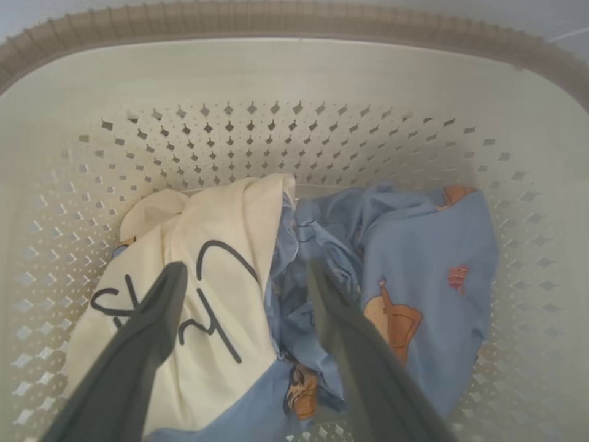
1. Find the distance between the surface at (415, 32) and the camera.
Around 13.5 centimeters
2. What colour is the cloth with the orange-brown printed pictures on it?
Blue
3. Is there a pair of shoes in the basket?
No, only fabric items.
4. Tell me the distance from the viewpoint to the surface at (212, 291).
Around 14.6 centimeters
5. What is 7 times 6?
Seven times six is 42.
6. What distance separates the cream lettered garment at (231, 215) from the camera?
Around 15.5 centimeters
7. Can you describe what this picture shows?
A gripper's two dark fingers reach over a pale perforated basket holding a cream cloth with black lettering and a blue cloth with printed pictures.
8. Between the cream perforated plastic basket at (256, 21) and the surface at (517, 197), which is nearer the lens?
The cream perforated plastic basket at (256, 21)
